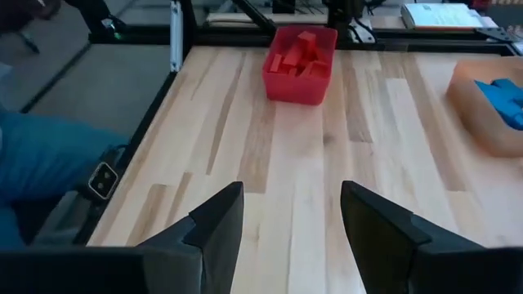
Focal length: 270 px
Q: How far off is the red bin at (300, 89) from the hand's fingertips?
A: roughly 16.2in
